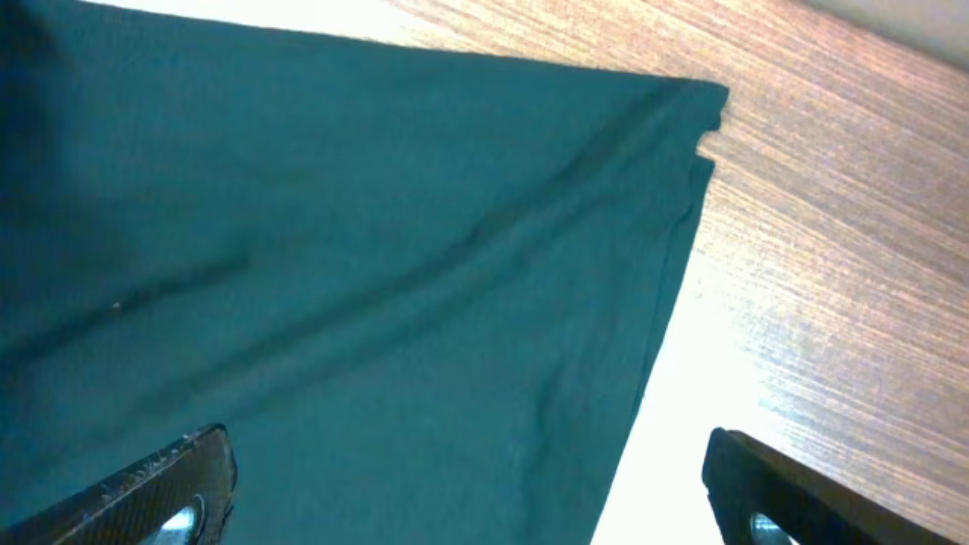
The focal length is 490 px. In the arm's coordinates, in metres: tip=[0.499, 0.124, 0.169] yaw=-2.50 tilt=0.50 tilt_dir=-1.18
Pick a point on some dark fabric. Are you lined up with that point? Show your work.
Dark fabric: pixel (348, 235)
Going straight down, the gripper lands at: (437, 352)
Gap right in the picture ≈ -0.048 m
Gap up in the picture ≈ 0.062 m
Picture right, in the arm's axes = (cos(yaw), sin(yaw)) = (cos(-2.50), sin(-2.50)) = (-0.801, -0.598)
Picture up, in the arm's axes = (-sin(yaw), cos(yaw)) = (0.598, -0.801)
Move = gap right × picture right + gap up × picture up = -0.048 × (-0.801, -0.598) + 0.062 × (0.598, -0.801) = (0.076, -0.021) m
Target = tip + move = (0.499, 0.124) + (0.076, -0.021) = (0.575, 0.103) m
Length of the move = √(0.076² + (-0.021)²) = 0.079 m
Lined up (within 0.02 m)? 0.079 ≥ 0.02, so no
